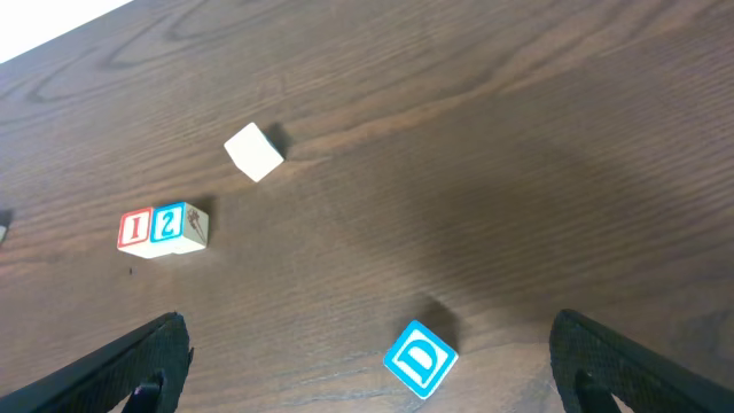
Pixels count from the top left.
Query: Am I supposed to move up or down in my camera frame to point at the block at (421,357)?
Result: Down.
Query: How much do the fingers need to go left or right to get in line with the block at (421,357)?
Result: Right: 1.2in.
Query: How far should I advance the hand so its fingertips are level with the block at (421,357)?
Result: 3.0in.
